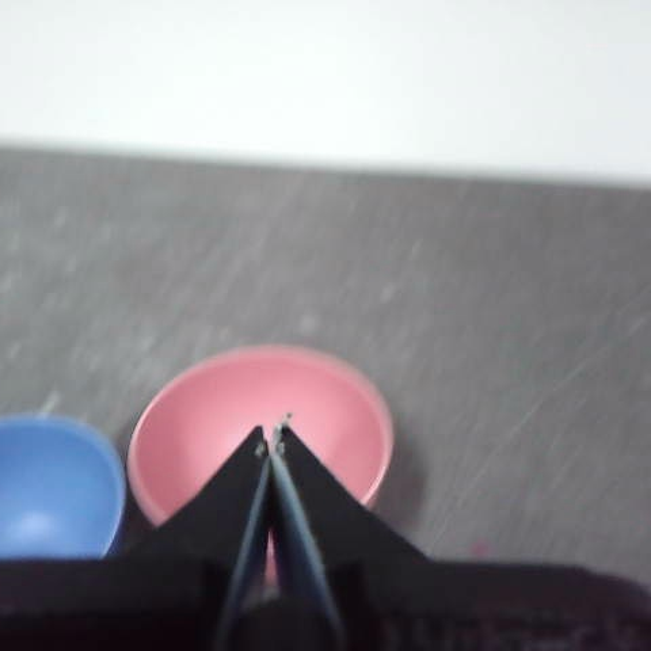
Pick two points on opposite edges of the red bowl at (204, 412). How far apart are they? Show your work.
True size ≈ 15.1 cm
Edges: (130, 442), (391, 419)
Apparent size = √((391 − 130)² + (442 − 419)²) = 262 px
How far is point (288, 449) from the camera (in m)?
0.114
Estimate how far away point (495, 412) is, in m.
0.452
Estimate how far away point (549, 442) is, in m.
0.427
